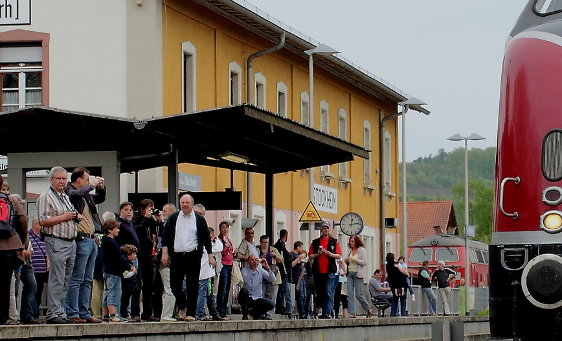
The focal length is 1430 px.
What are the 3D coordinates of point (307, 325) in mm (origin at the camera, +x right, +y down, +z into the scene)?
(403, 2315, 21578)

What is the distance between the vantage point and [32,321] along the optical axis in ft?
49.7

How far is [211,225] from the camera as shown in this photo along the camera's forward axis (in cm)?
3373

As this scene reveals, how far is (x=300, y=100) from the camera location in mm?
42577

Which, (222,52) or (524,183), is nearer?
(524,183)

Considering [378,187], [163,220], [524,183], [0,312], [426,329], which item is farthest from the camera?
[378,187]

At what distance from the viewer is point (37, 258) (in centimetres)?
1580

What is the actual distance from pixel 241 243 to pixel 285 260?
93.4 inches

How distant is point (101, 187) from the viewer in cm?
1693

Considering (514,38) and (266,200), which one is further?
(266,200)

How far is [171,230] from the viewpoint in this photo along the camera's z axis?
17510mm

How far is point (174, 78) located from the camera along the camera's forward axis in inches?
1279

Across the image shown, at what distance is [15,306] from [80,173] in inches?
62.4

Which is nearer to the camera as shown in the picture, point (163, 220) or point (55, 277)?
point (55, 277)

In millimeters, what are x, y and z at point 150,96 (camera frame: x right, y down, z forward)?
(-2842, -1601, 31161)

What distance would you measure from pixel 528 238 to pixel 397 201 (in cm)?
4483

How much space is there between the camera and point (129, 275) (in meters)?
17.1

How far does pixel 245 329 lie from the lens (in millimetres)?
18915

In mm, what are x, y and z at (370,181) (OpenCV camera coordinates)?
(3080, 391, 49565)

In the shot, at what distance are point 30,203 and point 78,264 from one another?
13839 mm

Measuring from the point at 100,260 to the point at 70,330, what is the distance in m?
3.37

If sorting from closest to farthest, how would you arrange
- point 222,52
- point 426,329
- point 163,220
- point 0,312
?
point 0,312 → point 163,220 → point 426,329 → point 222,52

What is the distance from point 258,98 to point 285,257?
14.6 meters
